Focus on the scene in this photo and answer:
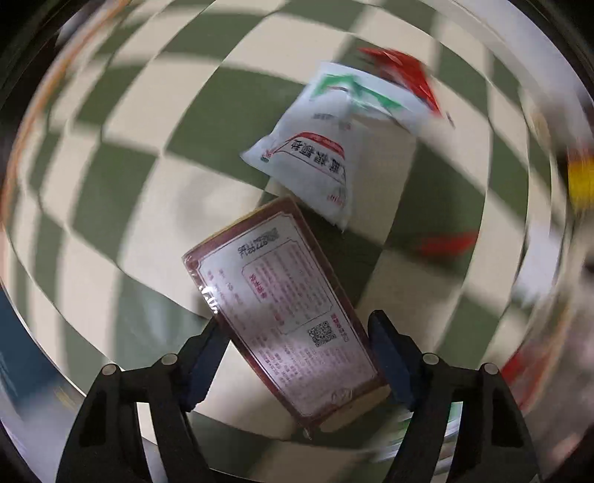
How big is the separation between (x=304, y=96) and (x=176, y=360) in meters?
0.145

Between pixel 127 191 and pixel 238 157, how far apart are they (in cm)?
7.4

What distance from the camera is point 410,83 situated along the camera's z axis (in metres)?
0.116

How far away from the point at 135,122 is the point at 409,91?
7.50 inches

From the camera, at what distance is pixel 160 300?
109 millimetres

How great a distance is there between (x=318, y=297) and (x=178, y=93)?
5.91 inches

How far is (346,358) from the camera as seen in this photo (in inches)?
3.46

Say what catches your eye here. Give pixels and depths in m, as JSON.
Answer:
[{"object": "green-and-cream checkered cloth", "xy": [130, 208], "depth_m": 0.106}, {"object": "pale printed label", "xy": [282, 312], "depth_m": 0.084}]

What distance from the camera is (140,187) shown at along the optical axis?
0.348 feet

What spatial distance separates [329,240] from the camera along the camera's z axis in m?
0.116

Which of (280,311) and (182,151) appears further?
(182,151)

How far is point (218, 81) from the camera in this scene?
0.351ft

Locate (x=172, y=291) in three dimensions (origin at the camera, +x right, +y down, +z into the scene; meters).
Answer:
(-0.070, 0.021, 0.110)

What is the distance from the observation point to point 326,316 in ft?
0.281

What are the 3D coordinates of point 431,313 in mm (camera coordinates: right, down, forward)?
(83, 38, 122)

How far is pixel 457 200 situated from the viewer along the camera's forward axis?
0.122 m

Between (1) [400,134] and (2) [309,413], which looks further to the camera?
(1) [400,134]
